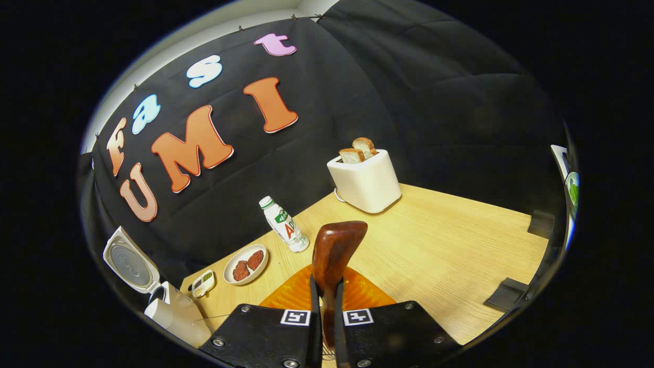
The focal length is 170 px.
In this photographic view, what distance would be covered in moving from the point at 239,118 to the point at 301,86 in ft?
1.053

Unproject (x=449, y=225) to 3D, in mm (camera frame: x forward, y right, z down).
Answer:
(263, 248, 91)

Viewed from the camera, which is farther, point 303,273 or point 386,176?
point 386,176

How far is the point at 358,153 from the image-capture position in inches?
14.98

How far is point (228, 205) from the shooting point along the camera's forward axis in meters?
0.636

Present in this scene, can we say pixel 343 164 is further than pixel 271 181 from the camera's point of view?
No

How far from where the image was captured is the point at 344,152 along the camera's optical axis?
433mm

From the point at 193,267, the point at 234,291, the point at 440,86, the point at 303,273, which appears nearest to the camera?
the point at 303,273

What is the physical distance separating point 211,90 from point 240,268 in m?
0.825

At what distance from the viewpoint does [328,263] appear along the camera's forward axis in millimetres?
87

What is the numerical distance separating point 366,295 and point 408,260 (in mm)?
223

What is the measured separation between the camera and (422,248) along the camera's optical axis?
25.6 centimetres

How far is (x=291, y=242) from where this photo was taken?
0.417m

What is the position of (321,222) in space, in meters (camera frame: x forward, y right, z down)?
(0.527, -0.018, 0.142)

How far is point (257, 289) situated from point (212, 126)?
2.291 feet

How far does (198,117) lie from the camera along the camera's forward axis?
504mm

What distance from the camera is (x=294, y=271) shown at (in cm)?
36.3

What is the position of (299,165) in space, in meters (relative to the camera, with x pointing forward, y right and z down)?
(0.720, -0.118, -0.094)

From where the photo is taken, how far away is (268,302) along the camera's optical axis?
69 mm

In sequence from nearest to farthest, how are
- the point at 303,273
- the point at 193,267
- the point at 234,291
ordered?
the point at 303,273
the point at 234,291
the point at 193,267

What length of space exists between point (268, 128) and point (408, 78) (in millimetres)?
645

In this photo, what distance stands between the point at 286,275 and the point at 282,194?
1.403 feet

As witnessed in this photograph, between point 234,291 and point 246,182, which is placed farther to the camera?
point 246,182
